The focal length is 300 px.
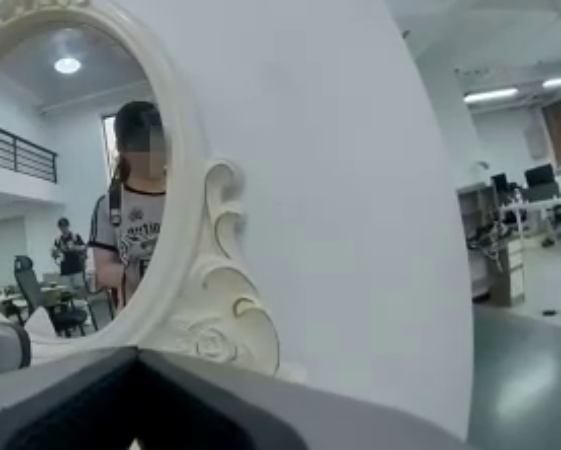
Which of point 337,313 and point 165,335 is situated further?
point 337,313

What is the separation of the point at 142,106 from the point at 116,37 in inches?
4.77

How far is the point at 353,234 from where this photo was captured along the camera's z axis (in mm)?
442

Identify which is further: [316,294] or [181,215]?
[316,294]

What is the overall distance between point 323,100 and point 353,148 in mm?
80

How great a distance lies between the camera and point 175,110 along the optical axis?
358mm

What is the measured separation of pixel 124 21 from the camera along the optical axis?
1.137 feet

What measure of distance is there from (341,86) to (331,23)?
0.110 meters

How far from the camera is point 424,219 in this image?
1.518ft

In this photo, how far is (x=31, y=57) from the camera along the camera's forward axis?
350mm

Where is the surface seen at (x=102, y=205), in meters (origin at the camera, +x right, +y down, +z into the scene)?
(-0.247, -0.024, 0.382)

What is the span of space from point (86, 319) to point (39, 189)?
21.9 cm

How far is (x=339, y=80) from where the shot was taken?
447 mm

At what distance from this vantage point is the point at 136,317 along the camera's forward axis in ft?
1.122

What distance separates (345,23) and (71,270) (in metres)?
0.572

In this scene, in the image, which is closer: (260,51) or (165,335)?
(165,335)

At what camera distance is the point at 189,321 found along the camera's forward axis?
1.192 feet

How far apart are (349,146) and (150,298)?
13.09 inches

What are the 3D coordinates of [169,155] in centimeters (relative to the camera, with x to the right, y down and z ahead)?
(-13.3, -8.7, 35.6)

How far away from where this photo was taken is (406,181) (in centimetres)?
45.9

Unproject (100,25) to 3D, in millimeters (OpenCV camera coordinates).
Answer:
(-247, -307, 347)
